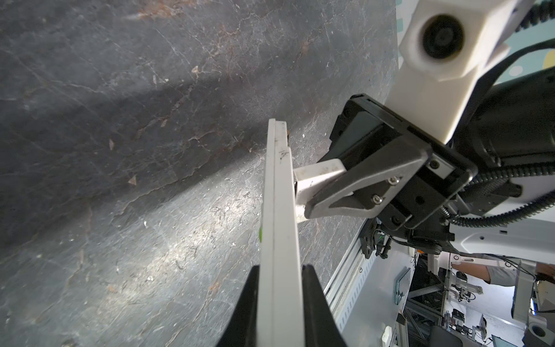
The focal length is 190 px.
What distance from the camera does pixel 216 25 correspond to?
0.535 feet

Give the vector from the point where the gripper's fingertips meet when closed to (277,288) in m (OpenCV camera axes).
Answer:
(0.000, -0.013, -0.030)

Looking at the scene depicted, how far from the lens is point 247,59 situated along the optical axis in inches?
7.33

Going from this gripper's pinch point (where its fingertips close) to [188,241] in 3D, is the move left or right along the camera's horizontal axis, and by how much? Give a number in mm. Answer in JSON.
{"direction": "left", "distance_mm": 75}

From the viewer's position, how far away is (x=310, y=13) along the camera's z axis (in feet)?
0.81

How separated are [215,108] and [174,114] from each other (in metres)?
0.03

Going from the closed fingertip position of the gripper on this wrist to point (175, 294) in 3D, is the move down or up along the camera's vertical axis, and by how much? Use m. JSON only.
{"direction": "down", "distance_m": 0.043}

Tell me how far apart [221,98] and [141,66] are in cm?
5.8

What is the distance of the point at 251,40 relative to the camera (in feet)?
0.62

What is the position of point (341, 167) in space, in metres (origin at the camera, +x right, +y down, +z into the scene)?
(0.038, 0.000, 0.124)

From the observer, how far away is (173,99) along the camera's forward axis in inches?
5.64

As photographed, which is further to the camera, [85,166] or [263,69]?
[263,69]

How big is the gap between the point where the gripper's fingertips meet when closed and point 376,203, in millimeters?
94

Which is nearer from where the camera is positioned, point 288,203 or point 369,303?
point 288,203

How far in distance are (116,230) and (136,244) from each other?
1.6 centimetres

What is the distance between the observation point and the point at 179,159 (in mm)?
149

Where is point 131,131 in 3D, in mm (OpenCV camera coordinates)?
(-98, -22, 127)

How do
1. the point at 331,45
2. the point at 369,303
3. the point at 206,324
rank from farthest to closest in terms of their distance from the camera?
the point at 369,303, the point at 331,45, the point at 206,324

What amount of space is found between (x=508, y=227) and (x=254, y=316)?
1.379 ft

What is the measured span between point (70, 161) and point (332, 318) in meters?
0.15

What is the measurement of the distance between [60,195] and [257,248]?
0.15 meters

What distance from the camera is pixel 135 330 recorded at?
136 mm

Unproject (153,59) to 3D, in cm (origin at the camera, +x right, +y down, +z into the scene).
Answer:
(-8.8, -7.0, 13.3)

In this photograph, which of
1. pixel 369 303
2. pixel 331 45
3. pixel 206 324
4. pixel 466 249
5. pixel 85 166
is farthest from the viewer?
pixel 369 303

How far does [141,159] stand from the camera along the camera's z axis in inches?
5.20

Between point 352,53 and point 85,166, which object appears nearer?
point 85,166

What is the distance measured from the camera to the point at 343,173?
0.12 meters
